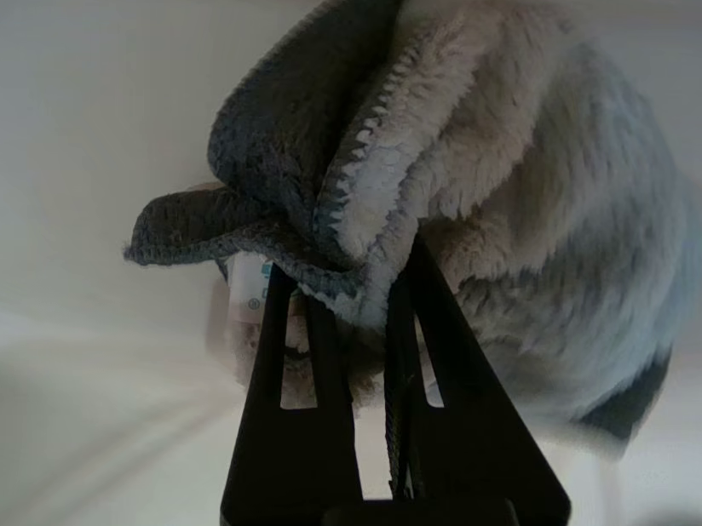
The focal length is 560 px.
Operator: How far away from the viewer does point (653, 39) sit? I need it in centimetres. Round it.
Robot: 21
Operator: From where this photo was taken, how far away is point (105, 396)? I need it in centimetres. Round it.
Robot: 21
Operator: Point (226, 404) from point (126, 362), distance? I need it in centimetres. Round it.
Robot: 4
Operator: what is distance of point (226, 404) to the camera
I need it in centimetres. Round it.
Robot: 22
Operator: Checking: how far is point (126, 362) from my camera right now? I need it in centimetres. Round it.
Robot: 21
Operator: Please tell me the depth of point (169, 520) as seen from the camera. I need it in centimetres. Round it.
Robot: 21
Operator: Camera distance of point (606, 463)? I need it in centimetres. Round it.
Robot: 27
